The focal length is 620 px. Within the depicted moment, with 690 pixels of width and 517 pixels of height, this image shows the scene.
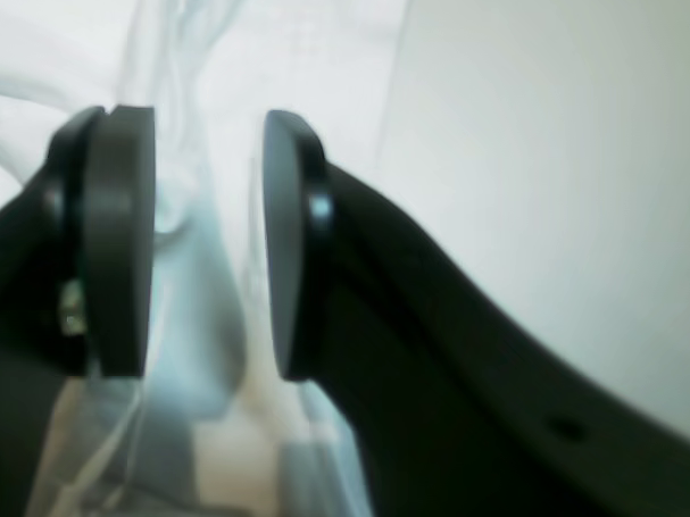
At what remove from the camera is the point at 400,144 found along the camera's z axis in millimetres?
179

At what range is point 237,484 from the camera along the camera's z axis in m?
0.150

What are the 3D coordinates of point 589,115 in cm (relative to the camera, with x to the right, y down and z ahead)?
(6.4, -3.9, 18.5)

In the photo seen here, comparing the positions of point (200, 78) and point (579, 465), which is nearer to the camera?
point (579, 465)

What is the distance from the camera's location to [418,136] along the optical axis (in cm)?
17.9

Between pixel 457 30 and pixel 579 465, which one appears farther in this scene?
pixel 457 30

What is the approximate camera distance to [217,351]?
15.1 centimetres

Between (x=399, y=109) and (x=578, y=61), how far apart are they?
5.0 centimetres

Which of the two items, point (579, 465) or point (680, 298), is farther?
point (680, 298)

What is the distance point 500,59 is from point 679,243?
0.066m

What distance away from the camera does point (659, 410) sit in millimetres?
182

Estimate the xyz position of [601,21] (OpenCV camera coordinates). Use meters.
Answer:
(0.069, -0.066, 0.188)

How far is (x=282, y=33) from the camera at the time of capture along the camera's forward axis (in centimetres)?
16.3

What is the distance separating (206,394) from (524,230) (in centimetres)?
9.5

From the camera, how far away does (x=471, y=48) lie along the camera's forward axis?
0.600 feet

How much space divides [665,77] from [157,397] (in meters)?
0.159

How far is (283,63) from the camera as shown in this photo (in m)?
0.163

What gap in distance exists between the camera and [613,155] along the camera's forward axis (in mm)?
185

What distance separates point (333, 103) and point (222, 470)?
0.098m

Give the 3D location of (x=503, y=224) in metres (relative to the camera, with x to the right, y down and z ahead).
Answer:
(0.040, -0.010, 0.180)

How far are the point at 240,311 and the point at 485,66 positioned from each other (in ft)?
0.319
